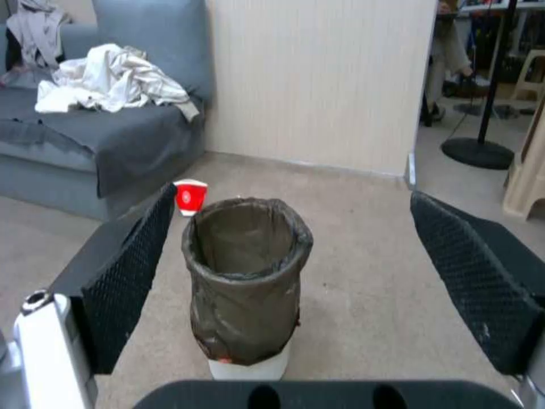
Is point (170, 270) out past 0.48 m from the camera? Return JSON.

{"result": true}

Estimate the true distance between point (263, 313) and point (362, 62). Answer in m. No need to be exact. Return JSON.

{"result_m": 1.2}

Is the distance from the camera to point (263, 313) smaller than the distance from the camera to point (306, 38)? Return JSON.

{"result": true}

